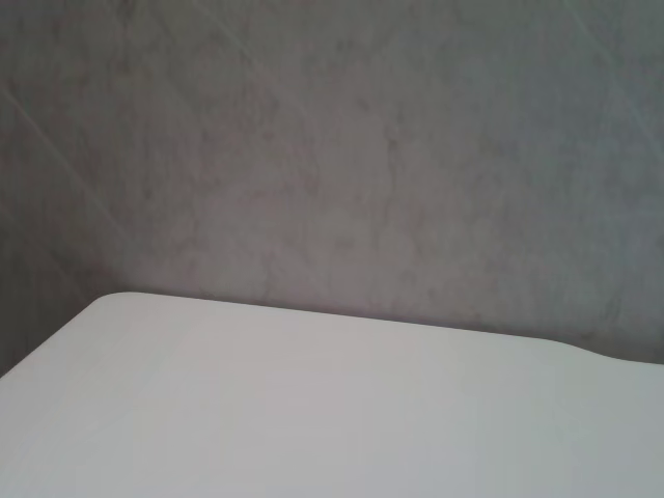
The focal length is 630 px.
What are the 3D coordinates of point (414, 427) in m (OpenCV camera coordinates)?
(0.059, 0.117, 0.419)

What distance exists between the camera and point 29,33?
1.703 feet

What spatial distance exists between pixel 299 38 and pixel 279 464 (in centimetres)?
32.0

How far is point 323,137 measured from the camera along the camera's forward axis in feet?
1.716

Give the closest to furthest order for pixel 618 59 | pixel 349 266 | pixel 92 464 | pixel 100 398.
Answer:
pixel 92 464
pixel 100 398
pixel 618 59
pixel 349 266

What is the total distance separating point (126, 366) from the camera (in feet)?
1.512

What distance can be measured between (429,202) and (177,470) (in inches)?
11.63

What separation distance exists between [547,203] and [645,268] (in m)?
0.101

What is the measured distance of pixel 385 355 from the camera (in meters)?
0.507

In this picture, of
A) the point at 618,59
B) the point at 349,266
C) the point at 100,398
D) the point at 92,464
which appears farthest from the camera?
the point at 349,266

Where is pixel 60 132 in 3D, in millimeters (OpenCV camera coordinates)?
(-224, -102, 541)

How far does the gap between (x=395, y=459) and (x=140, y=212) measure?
0.310 m

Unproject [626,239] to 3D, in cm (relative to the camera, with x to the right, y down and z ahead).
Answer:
(25.0, -1.1, 53.0)

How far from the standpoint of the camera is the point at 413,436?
41.0cm

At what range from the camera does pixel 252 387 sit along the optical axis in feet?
1.472

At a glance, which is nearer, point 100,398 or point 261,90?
point 100,398

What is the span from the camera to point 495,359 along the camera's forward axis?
51.1 centimetres

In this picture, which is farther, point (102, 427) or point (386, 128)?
point (386, 128)

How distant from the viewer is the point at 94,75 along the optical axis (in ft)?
1.717

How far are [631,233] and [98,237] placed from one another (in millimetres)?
458

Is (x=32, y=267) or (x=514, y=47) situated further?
(x=32, y=267)

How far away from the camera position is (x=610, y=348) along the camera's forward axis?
563mm

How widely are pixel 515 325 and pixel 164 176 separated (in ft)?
1.096
